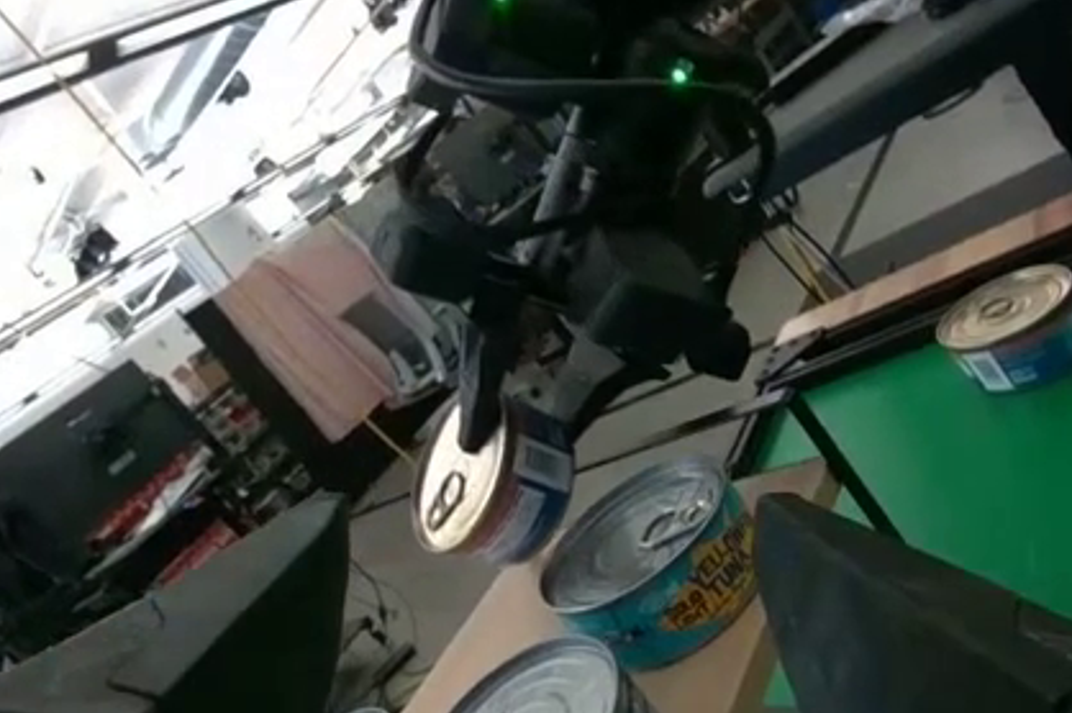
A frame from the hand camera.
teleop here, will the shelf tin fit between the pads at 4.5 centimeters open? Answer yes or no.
No.
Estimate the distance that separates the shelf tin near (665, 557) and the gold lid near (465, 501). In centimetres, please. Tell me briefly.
Looks like 12.1 centimeters.
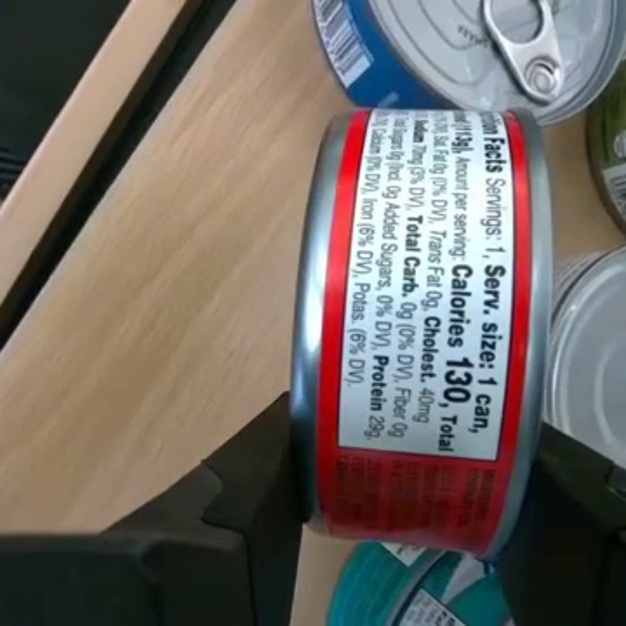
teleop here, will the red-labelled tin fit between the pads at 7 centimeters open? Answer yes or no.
Yes.
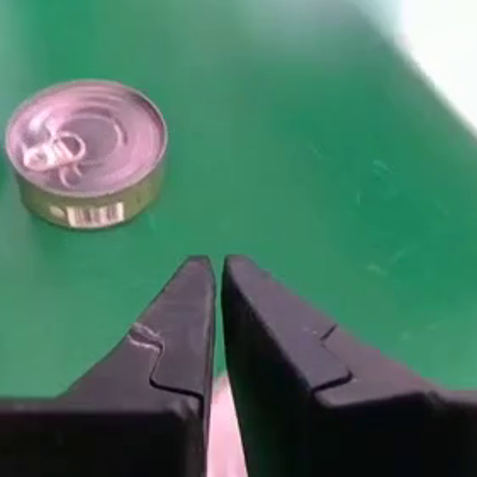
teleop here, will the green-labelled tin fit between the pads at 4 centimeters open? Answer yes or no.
No.
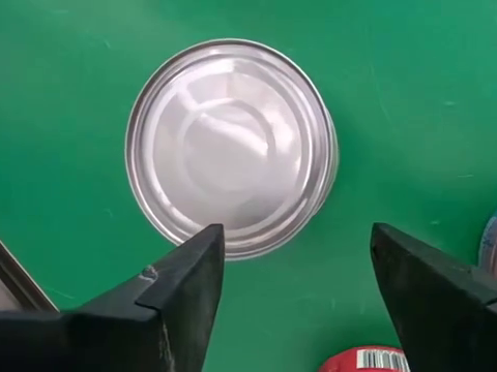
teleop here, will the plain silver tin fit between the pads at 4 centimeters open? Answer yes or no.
No.
